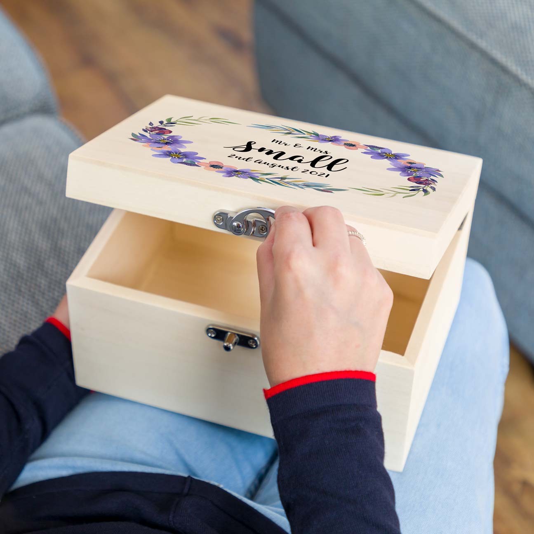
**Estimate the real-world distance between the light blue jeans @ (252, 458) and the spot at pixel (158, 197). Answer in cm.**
18.1 cm.

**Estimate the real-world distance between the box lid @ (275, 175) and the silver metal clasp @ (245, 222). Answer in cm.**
3.7 cm.

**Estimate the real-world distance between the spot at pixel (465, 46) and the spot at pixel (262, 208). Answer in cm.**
39.8 cm.

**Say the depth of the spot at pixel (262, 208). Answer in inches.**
21.2 in.

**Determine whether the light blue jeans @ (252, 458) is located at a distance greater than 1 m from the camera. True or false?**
False.

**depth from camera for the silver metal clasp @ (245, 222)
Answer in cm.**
54.4 cm.

